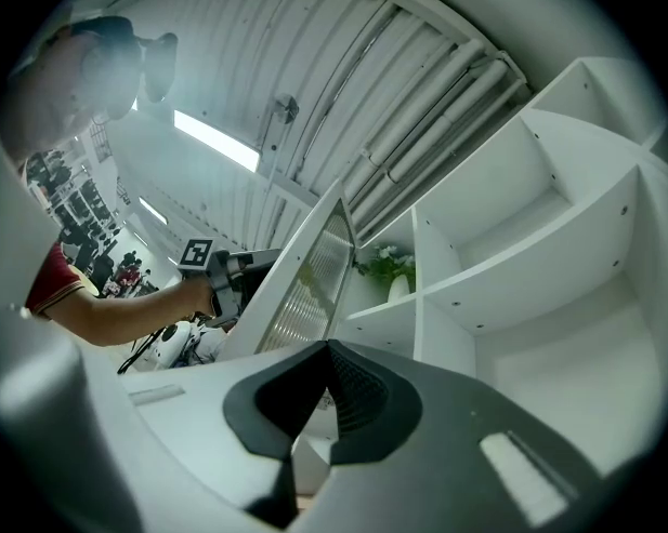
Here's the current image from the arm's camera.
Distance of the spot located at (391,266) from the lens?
55 centimeters
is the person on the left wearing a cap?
yes, the person on the left has a cap on.
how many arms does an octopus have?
an octopus has eight arms.
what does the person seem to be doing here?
they seem to be using a hand-held gripper to open or close the door of a white cabinet.
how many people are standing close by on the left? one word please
one
